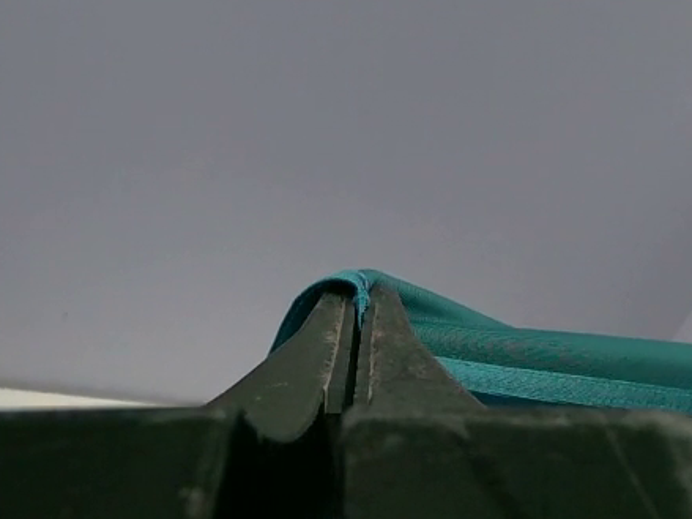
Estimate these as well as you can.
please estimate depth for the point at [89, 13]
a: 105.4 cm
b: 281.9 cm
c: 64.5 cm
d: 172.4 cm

c

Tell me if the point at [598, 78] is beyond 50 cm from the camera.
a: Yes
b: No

a

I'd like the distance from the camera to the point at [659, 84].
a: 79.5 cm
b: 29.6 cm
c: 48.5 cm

a

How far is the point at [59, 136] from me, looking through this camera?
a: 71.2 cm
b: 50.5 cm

a

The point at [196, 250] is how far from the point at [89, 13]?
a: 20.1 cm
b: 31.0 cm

b

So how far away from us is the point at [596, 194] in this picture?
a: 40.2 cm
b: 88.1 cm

b

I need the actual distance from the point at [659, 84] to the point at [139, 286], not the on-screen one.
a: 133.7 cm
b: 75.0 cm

b

